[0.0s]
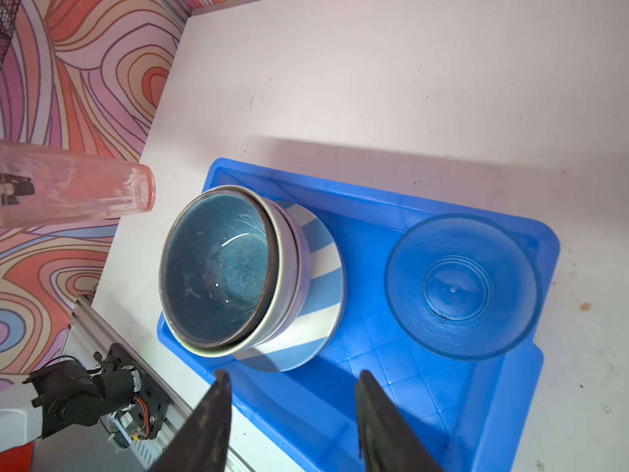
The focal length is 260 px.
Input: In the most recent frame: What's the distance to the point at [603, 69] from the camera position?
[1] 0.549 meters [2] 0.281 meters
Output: 2
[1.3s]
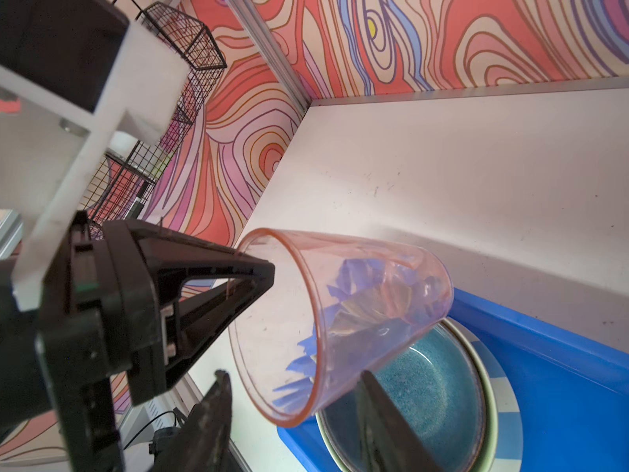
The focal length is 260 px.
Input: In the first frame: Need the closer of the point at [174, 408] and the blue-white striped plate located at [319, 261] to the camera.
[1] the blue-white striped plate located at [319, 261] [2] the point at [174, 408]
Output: 1
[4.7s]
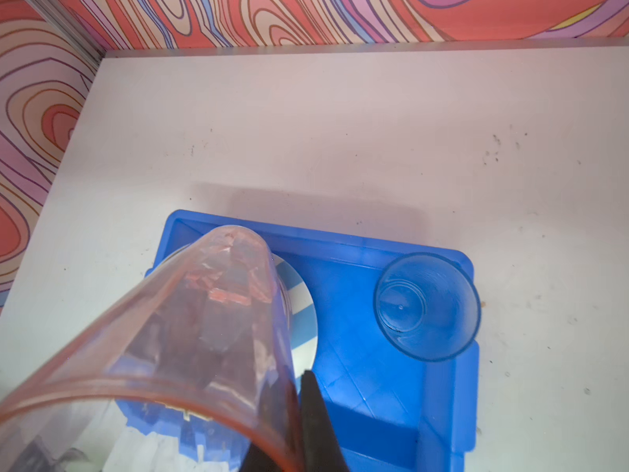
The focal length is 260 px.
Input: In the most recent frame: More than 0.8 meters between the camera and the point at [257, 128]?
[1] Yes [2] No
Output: 2
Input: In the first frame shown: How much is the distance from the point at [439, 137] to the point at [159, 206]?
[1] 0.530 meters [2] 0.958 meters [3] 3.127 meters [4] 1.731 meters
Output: 1
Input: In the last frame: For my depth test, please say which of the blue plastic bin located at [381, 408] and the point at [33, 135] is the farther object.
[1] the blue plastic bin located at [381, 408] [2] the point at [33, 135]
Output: 2
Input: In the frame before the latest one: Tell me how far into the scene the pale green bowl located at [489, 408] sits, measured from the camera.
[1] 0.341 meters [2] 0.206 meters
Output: 2
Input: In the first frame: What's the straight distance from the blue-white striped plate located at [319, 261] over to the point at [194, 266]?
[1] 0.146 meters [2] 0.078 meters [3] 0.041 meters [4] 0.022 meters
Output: 1
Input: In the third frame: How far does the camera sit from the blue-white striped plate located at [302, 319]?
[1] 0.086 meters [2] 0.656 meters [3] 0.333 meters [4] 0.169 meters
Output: 3
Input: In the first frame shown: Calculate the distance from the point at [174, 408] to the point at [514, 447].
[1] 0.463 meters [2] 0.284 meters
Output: 1
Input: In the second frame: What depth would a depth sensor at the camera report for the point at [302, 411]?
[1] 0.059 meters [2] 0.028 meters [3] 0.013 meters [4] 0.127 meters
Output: 4
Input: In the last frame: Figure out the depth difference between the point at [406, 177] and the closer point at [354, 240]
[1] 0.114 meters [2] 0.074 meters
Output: 1
